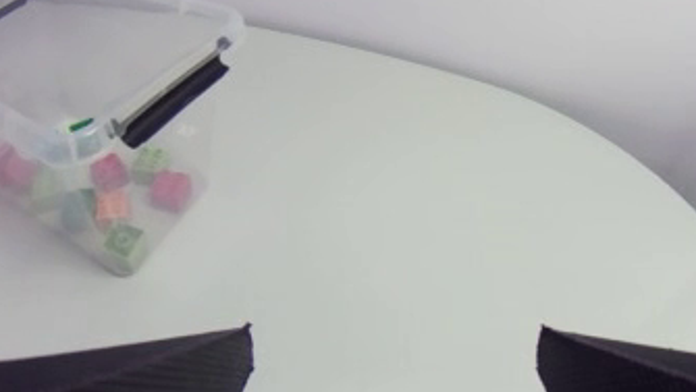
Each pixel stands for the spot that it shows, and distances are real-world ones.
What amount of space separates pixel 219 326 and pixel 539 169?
0.417 m

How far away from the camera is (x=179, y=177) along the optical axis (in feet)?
1.273

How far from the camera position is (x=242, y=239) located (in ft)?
1.377

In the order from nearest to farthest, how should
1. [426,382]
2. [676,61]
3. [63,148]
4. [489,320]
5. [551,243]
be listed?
[63,148], [426,382], [489,320], [551,243], [676,61]

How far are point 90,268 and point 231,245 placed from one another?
0.438ft

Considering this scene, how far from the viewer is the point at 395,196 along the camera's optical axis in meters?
0.485

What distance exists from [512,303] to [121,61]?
0.443 m

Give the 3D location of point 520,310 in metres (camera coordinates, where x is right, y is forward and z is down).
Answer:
(0.158, 0.407, 0.105)

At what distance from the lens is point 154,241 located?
15.41 inches

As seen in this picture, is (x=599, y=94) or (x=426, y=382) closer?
(x=426, y=382)

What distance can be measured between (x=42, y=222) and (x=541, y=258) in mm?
502

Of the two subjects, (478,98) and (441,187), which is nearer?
(441,187)

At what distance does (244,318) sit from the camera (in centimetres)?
36.6

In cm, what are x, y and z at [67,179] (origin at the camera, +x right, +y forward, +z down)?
(-19.2, 28.3, -1.3)

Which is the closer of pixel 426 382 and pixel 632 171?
pixel 426 382

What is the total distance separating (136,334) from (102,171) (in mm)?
139

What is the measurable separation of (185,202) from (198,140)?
6.5 cm

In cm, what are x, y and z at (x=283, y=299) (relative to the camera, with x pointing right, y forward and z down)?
(-5.4, 38.4, 8.5)

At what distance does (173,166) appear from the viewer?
1.220 ft

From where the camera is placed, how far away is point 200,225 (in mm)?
423

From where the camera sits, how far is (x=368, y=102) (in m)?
0.592

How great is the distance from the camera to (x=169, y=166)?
367 mm

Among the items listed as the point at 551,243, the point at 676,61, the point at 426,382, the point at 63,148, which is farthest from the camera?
the point at 676,61
